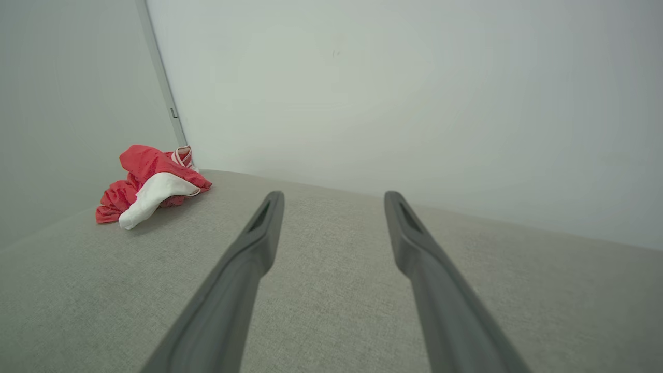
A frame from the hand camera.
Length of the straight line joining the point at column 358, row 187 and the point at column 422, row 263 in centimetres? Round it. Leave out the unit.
61
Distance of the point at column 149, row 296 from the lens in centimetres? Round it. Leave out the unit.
27
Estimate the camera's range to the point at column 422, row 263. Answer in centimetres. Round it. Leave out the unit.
7
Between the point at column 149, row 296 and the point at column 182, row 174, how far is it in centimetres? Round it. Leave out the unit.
24
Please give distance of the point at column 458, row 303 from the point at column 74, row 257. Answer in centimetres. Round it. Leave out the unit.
48
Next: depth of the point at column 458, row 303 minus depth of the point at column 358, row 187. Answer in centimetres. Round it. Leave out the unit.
-62
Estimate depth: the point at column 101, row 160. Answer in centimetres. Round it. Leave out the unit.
75
